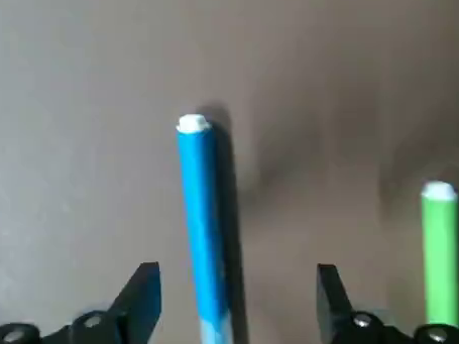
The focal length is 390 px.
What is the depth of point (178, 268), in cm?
19.3
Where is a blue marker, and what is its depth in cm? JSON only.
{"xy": [202, 218], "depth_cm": 18.0}
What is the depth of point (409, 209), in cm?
19.5
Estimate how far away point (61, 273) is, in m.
0.19
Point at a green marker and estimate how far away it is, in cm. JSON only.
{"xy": [441, 259], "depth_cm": 19.1}
